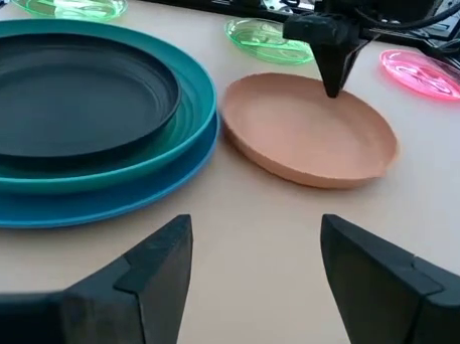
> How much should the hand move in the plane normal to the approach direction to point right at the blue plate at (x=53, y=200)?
left 118 millimeters, then down 26 millimeters
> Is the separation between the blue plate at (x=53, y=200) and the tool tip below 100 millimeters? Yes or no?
no
